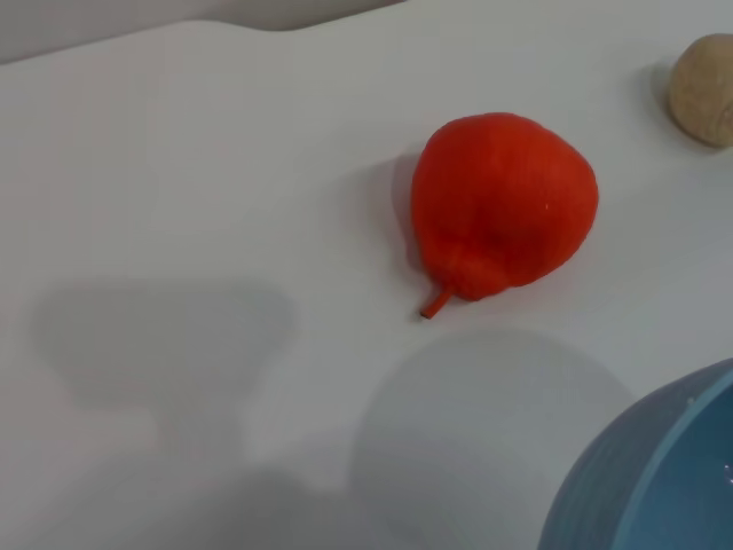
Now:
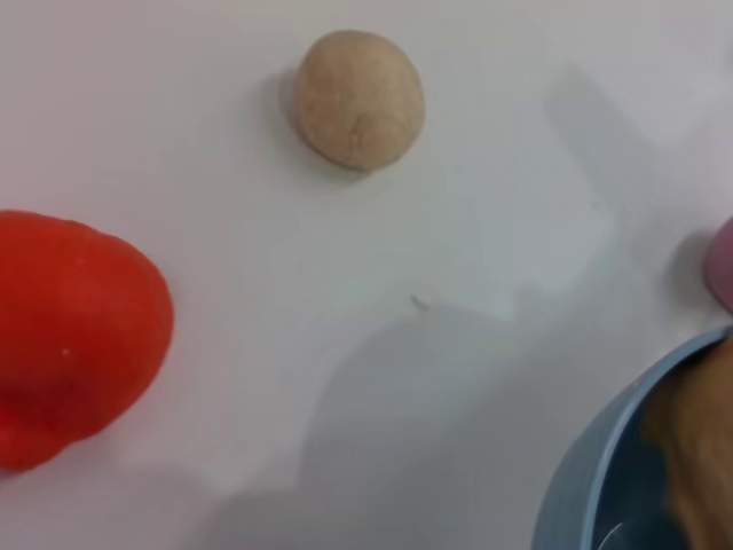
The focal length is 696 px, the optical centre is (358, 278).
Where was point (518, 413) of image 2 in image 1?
out of view
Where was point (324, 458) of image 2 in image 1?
[678, 355]
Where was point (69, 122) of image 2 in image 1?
[499, 80]
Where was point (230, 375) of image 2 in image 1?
[607, 277]
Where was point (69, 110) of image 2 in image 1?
[500, 72]
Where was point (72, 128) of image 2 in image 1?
[501, 85]
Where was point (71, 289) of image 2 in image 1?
[554, 166]
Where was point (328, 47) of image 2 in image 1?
[712, 44]
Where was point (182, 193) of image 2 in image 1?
[575, 142]
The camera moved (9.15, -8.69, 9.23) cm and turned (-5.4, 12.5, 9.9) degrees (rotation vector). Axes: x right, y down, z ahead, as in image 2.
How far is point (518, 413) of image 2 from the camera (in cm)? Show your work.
Match in image 1: out of view, so can't triangulate
Depth ≈ 30.8 cm
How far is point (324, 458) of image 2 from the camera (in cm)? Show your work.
Match in image 1: (678, 355)
Lens distortion: small
Corrected for the turn = (678, 355) rotated by (5.4, -12.5, -9.9) degrees = (511, 247)
Disparity in y = 247 − 458 = -211 px
Pixels from centre = 247 − 278 = -31 px
Depth = (focal length × move down − pixels from centre × move ahead) / disparity = (696 × (-8.69) − (-31) × 9.23) / (-211) = (-6048.24 − (-286.13)) / (-211) = -5762.11 / (-211) = 27.3 cm
